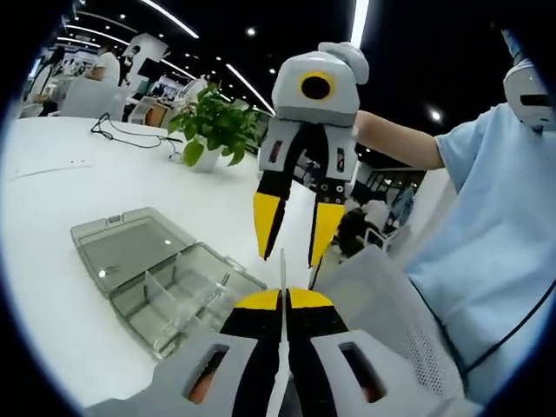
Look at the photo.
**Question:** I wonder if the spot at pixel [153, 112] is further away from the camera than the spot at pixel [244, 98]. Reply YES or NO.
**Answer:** NO

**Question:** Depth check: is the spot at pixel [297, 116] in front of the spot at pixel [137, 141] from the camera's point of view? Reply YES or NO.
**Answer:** YES

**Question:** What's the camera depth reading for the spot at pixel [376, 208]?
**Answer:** 2.44 meters

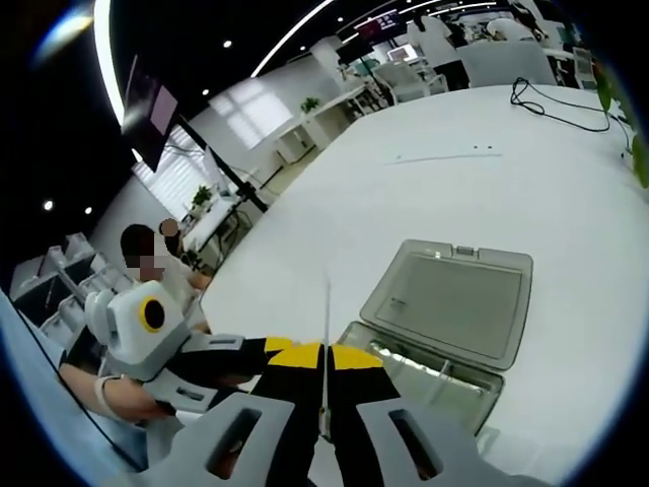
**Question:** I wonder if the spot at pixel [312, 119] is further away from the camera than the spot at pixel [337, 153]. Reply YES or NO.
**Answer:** YES

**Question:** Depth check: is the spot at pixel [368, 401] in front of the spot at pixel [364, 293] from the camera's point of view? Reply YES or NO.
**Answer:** YES

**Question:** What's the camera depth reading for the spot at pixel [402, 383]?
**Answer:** 0.17 meters

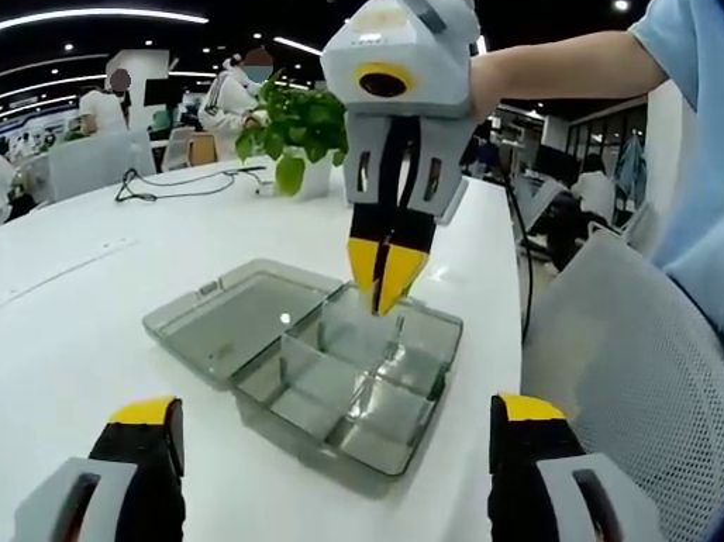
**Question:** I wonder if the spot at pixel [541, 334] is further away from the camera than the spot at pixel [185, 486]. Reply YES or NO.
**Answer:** YES

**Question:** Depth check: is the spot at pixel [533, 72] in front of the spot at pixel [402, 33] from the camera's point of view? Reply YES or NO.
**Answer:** NO

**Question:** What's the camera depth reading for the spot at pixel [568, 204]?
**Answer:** 2.14 meters

